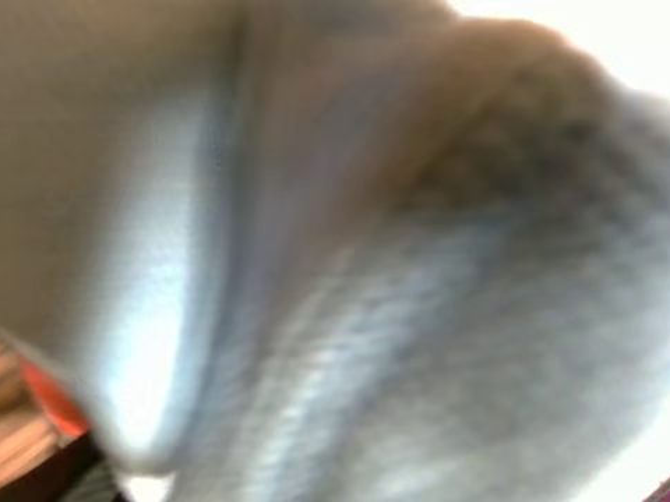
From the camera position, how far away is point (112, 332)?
7.4cm

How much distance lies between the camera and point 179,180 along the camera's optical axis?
0.073 metres

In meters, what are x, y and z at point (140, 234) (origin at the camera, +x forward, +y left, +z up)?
(0.072, 0.032, 0.003)

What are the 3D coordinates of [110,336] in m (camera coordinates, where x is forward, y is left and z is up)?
(0.074, 0.038, -0.014)

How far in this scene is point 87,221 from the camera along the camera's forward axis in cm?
6.9

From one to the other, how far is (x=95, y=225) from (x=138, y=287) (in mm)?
12

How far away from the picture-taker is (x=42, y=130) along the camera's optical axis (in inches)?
2.46

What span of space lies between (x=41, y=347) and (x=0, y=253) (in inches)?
0.70

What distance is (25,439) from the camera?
0.279ft

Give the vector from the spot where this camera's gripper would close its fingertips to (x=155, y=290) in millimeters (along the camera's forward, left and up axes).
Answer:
(-22, 24, 27)

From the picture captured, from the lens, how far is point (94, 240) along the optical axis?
0.070 m

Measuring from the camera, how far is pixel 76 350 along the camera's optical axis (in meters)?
0.074

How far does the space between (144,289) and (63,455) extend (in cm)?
2.6

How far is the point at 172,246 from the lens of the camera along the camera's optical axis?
2.89 inches

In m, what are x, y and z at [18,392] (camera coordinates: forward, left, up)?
(0.078, 0.057, -0.026)

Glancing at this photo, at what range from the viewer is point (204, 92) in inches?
2.79

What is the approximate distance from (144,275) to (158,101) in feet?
0.091
